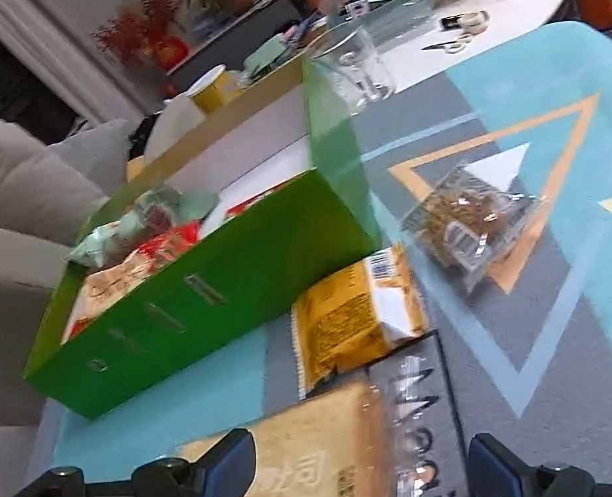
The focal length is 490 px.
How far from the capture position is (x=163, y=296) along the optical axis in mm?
272

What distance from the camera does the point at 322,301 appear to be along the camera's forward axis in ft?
0.82

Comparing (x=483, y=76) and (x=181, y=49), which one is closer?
(x=483, y=76)

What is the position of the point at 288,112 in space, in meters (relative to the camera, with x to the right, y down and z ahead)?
(-0.016, -0.118, 0.414)

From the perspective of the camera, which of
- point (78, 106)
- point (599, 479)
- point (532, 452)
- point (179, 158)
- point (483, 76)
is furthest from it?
point (78, 106)

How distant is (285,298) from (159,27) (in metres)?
2.29

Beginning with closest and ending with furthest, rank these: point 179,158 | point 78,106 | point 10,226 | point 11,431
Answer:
point 179,158
point 10,226
point 11,431
point 78,106

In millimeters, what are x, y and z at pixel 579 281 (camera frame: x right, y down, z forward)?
(112, 11, 179)

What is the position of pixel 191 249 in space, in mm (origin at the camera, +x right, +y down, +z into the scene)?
(-60, 0, 251)

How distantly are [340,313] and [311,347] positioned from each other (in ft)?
0.07

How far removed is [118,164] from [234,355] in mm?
605

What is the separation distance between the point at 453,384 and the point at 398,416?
0.03 meters

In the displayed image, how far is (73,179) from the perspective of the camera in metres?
0.61

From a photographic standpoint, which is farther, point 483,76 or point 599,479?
point 483,76

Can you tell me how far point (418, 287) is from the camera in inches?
9.17

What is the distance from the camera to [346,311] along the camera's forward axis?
231mm

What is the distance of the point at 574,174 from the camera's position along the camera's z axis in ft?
0.72

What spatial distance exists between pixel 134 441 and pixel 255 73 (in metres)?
0.81

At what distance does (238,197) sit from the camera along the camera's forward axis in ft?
1.41

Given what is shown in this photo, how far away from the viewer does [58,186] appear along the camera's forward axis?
584 millimetres

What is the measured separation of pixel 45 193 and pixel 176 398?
0.41 m

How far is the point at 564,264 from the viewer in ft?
0.62

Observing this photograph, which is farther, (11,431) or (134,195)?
(11,431)
